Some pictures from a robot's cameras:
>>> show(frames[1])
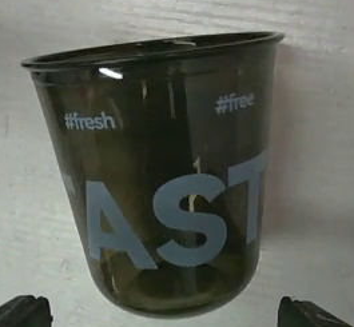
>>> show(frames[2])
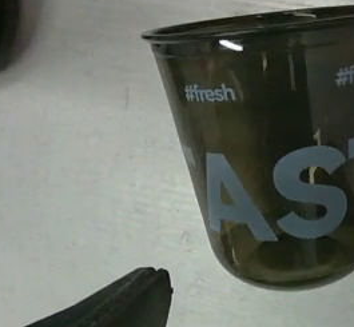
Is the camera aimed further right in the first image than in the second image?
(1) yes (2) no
1
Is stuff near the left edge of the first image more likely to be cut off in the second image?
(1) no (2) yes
1
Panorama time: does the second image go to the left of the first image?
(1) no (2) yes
2
